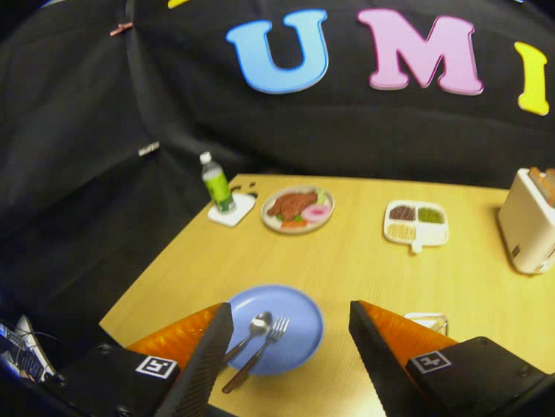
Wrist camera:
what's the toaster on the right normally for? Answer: toasting bread
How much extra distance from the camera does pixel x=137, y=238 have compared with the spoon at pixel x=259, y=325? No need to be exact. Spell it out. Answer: Twenty-two inches
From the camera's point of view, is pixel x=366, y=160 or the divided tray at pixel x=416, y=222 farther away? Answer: Pixel x=366, y=160
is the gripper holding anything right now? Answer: No, the jaws are open with nothing gripped between them.
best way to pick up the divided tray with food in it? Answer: keep it level, move slowly
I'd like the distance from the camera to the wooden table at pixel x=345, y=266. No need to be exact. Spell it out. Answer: Nineteen inches
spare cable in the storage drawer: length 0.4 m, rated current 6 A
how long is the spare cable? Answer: The spare cable is 0.4 m long.
